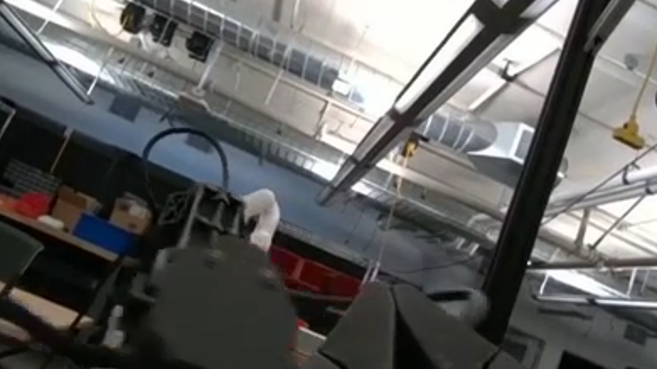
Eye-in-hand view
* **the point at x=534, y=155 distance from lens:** 0.7 meters
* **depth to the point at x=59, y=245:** 4.8 meters
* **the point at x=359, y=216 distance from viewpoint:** 5.2 meters
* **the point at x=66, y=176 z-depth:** 5.0 meters
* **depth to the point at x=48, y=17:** 4.5 meters
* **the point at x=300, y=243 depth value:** 5.0 meters
